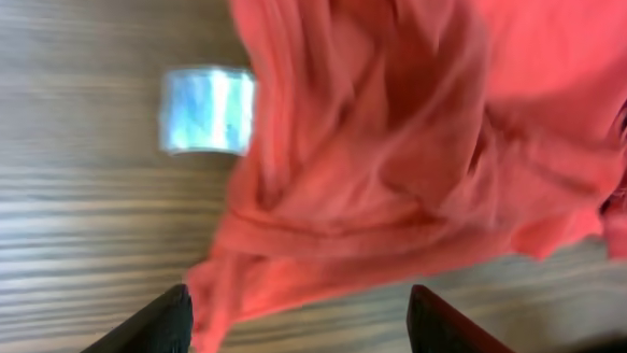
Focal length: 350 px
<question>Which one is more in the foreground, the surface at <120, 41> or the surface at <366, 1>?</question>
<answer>The surface at <120, 41>.</answer>
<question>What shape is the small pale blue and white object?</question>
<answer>Roughly square</answer>
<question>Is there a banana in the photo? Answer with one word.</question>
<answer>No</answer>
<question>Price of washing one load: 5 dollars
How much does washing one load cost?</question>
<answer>Washing one load costs 5 dollars.</answer>
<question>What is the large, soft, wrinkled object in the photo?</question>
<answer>It is a crumpled piece of red or coral cloth.</answer>
